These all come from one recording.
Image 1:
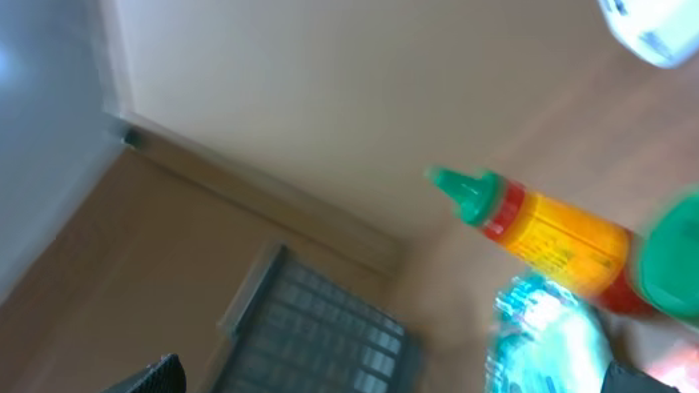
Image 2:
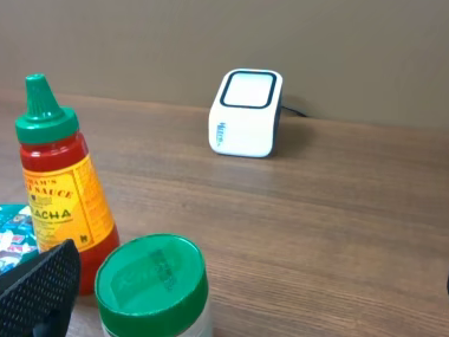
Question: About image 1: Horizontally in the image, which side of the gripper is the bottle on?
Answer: Right

